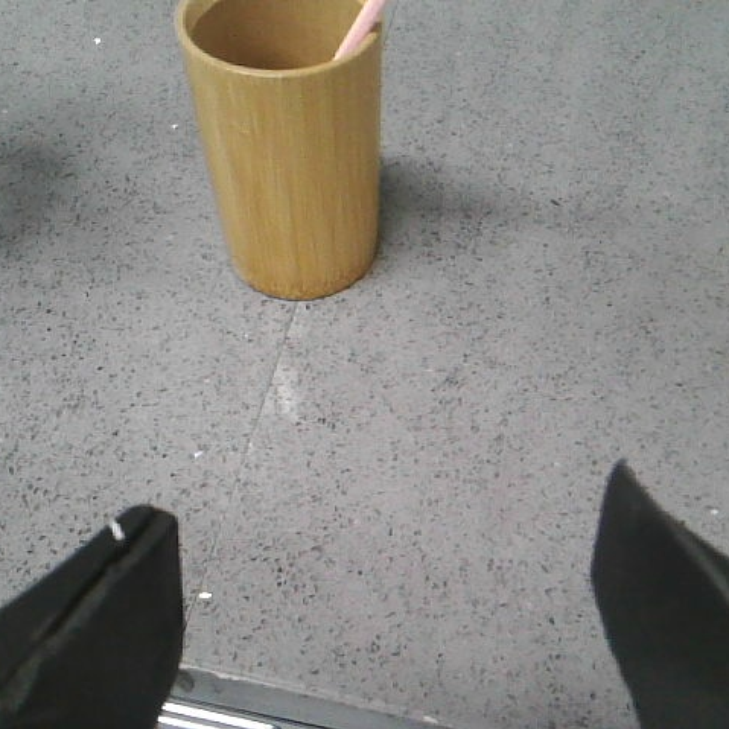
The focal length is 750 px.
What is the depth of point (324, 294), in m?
0.379
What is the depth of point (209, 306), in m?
0.378
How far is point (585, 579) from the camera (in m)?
0.296
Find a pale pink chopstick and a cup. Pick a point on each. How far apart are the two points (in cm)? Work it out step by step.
Pale pink chopstick: at (361, 31), depth ≈ 28.8 cm
Cup: at (286, 113), depth ≈ 28.7 cm
Offset in the image plane ≈ 4.2 cm
Depth offset = 28.8 − 28.7 = 0.1 cm
Distance = √(offset in the image plane² + depth offset²) = √(4.2² + 0.1²) = 4.2 cm
